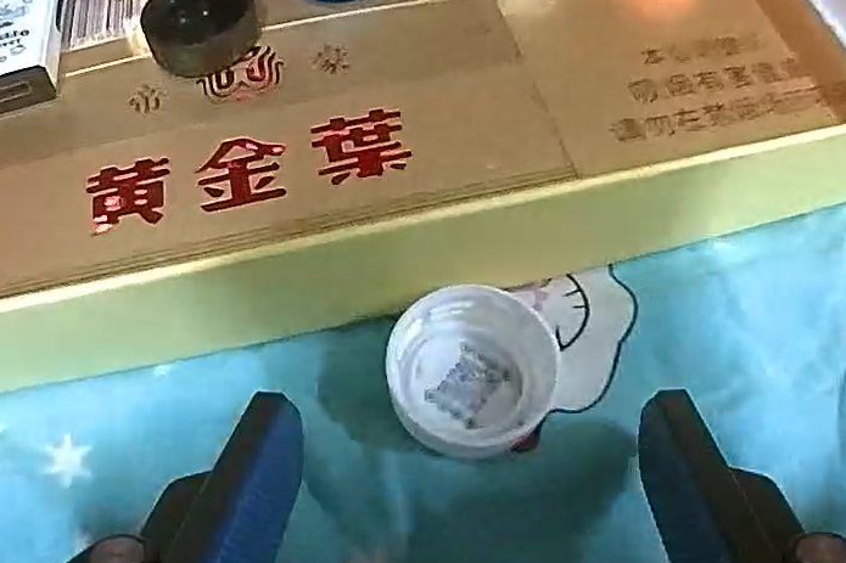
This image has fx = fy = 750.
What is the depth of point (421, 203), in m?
0.160
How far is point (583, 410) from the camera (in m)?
0.135
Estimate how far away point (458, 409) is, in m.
0.134
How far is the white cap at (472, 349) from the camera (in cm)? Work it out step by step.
True size ≈ 3.2 cm
Opposite edges: (472, 285), (472, 459)
Size in the image = 459 - 285 = 174 px
Depth = focal length × true size / size in the image = 750 × 3.2 / 174 = 13.8 cm
